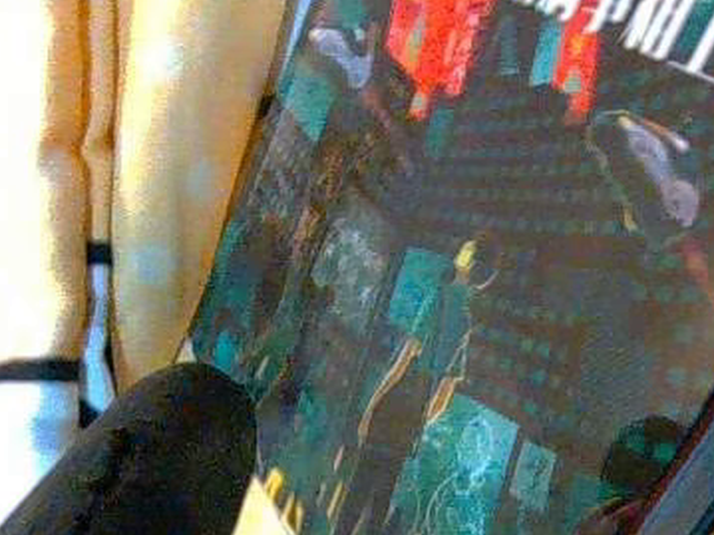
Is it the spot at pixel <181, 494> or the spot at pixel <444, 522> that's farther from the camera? The spot at pixel <444, 522>.
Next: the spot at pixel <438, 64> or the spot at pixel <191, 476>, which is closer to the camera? The spot at pixel <191, 476>.
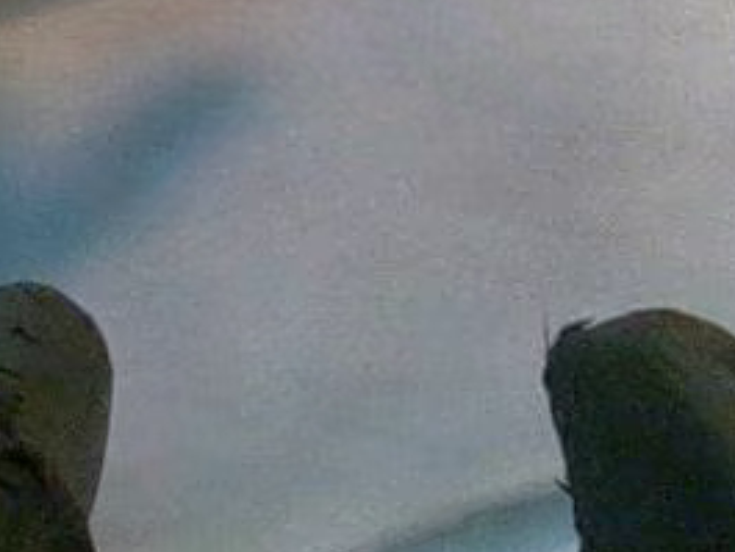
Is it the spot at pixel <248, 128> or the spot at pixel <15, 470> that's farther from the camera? The spot at pixel <248, 128>.
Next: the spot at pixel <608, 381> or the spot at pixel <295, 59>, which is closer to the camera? The spot at pixel <608, 381>.
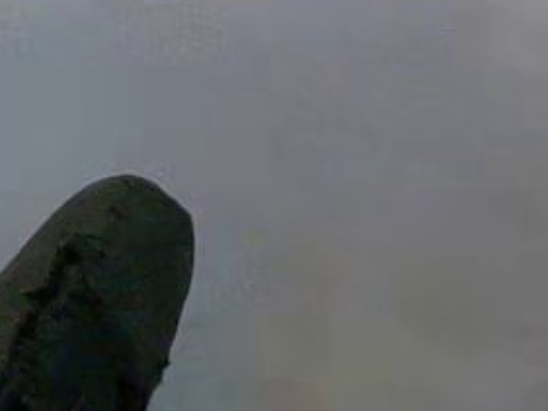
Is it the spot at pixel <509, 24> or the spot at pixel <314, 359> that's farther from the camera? The spot at pixel <509, 24>.
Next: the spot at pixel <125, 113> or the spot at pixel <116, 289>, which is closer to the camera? The spot at pixel <116, 289>.
